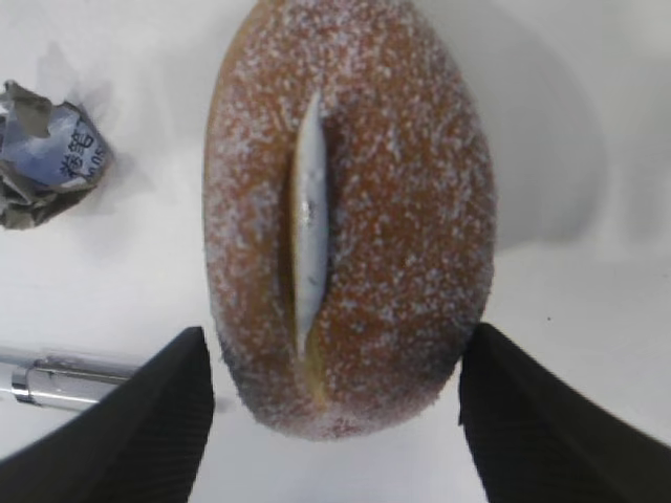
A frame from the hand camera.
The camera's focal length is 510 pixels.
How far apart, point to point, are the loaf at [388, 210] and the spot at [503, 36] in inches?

~3.0 in

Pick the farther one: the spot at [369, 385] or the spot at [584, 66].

Farther: the spot at [584, 66]

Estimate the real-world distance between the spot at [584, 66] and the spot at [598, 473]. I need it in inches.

Looks like 4.3 in.

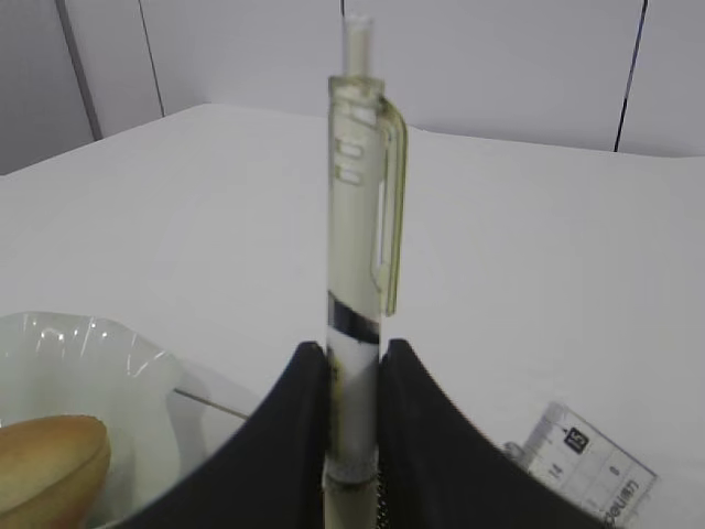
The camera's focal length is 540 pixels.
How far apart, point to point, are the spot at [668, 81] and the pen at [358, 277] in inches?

~27.1 in

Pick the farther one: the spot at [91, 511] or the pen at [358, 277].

Farther: the spot at [91, 511]

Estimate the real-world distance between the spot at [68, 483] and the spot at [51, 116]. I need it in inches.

Looks like 41.2 in.

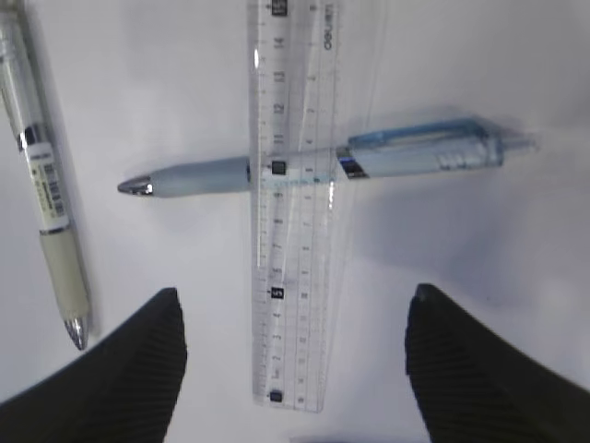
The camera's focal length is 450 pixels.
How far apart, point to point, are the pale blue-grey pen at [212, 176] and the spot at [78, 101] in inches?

~2.5 in

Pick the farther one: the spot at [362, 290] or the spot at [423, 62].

Farther: the spot at [362, 290]

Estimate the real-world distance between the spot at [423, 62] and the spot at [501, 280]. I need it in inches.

Looks like 3.2 in.

